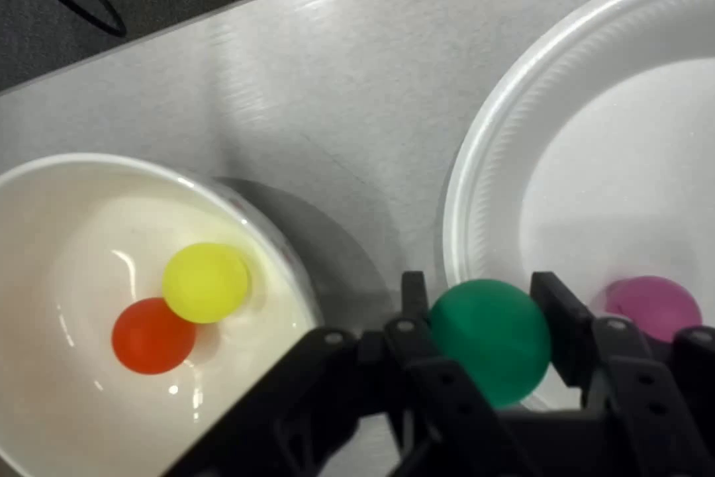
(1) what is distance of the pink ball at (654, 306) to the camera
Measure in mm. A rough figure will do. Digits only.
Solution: 224
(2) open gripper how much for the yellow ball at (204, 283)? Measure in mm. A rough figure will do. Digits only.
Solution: 42
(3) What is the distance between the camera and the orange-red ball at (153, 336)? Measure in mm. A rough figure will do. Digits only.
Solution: 249
